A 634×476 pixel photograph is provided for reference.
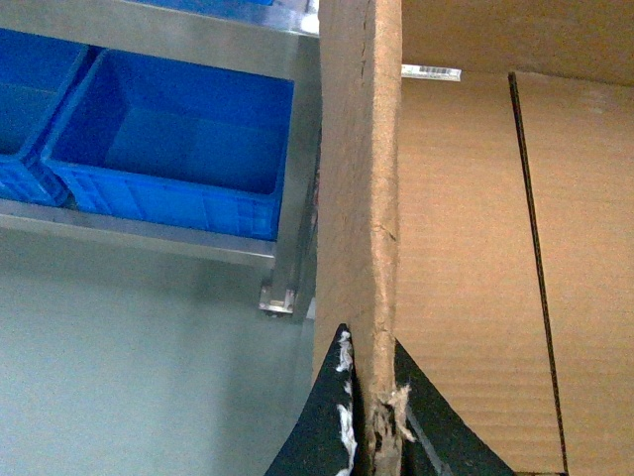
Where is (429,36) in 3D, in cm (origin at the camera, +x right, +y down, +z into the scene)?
(7.4, -15.3, 28.6)

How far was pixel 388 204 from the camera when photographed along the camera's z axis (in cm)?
7.2

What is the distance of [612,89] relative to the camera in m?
0.316

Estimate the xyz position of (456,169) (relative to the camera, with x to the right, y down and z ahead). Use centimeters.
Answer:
(9.4, -5.7, 28.8)

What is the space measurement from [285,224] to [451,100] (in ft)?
1.446

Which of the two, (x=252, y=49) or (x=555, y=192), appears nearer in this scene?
(x=555, y=192)

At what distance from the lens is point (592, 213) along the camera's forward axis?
11.15 inches

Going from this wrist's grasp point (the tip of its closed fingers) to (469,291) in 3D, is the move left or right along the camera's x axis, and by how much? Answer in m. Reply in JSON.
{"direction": "right", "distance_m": 0.085}

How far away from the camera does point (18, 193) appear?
0.780 metres

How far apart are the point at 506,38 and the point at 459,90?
0.149 ft

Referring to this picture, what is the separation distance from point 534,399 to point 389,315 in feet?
0.745

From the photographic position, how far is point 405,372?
0.073m

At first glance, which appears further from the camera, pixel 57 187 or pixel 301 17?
pixel 57 187

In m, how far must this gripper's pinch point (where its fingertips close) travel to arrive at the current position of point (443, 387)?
0.168

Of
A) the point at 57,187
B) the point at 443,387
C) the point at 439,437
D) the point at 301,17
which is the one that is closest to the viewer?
the point at 439,437

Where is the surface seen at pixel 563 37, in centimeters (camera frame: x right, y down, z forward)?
(16.6, -14.9, 27.9)

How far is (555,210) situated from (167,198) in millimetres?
659

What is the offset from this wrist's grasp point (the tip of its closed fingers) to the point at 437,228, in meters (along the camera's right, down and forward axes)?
(0.067, -0.036, 0.173)

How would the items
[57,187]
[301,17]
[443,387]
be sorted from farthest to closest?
[57,187]
[301,17]
[443,387]

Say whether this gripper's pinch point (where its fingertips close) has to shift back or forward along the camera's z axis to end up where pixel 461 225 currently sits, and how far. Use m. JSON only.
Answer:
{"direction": "forward", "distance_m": 0.175}

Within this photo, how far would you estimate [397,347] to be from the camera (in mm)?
79

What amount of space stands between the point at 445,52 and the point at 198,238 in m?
0.646

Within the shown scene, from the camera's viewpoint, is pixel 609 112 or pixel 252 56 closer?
pixel 609 112

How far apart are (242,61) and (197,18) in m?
0.058

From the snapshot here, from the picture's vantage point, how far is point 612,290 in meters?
0.269

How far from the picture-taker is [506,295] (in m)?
0.264

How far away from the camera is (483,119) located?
30.1cm
